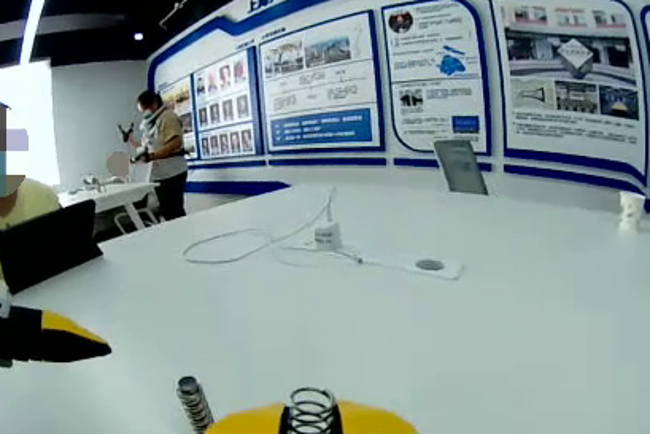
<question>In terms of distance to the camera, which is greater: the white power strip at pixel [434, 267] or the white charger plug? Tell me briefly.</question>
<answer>Probably the white charger plug.</answer>
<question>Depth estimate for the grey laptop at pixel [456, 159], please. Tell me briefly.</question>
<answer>Maybe 125.3 cm.</answer>
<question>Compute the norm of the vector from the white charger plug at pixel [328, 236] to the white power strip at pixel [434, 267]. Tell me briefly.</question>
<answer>Somewhere around 16.9 cm.</answer>
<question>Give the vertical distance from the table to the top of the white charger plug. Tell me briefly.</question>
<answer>Its top is 3.9 cm up.</answer>
